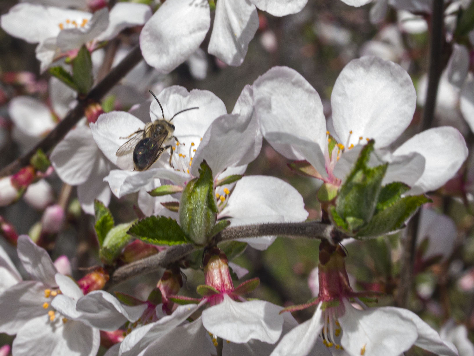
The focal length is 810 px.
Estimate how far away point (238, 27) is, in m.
0.107
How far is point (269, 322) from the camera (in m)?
0.091
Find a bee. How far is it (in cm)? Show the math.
Pixel: (151, 140)
Endpoints: (132, 160), (194, 106)
Apparent span = sqrt((194 - 132)**2 + (160 - 106)**2) = 82 px
Physical span ~ 1.1 cm
Depth = focal length * physical span / apparent span = 810 * 1.1 / 82 = 10.9 cm
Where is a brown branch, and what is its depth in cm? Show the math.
Pixel: (226, 237)
Endpoints: (110, 275), (332, 225)
Apparent span = sqrt((332 - 110)**2 + (275 - 225)**2) = 228 px
Physical span ~ 2.6 cm
Depth = focal length * physical span / apparent span = 810 * 2.6 / 228 = 9.2 cm
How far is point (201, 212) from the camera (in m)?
0.092
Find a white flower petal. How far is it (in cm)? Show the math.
Pixel: (372, 102)
Endpoints: (347, 145), (393, 62)
Apparent span = sqrt((393 - 347)**2 + (145 - 62)**2) = 95 px
Physical span ~ 1.2 cm
Depth = focal length * physical span / apparent span = 810 * 1.2 / 95 = 10.2 cm
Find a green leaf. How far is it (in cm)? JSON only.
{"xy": [360, 190], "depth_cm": 8.5}
